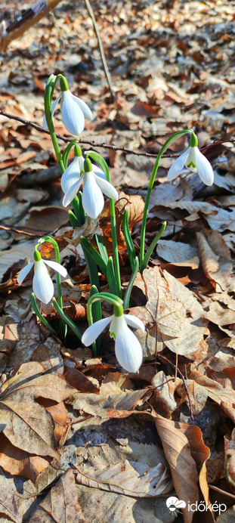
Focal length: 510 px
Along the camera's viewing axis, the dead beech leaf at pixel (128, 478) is 21.6cm out.
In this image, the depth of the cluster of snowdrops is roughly 20.4cm.
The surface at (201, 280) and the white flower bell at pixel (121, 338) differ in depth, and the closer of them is the white flower bell at pixel (121, 338).
